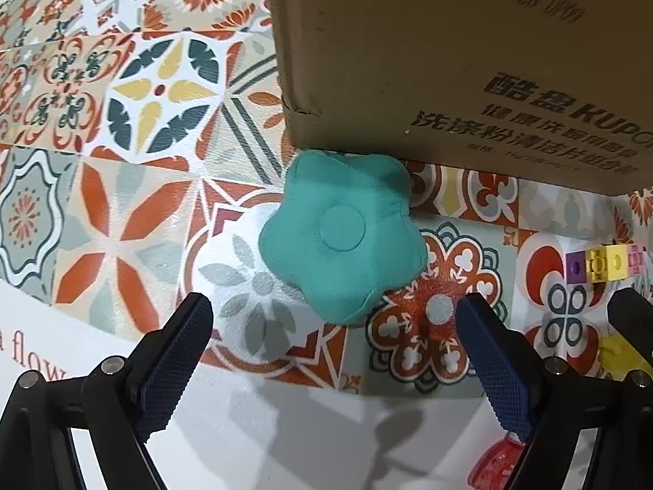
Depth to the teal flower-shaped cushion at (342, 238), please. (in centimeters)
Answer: 14.6 centimeters
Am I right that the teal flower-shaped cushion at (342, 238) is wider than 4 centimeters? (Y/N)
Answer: Y
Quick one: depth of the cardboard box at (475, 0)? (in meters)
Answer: 0.063 meters
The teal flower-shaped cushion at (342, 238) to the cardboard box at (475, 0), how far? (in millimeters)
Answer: 108 millimeters
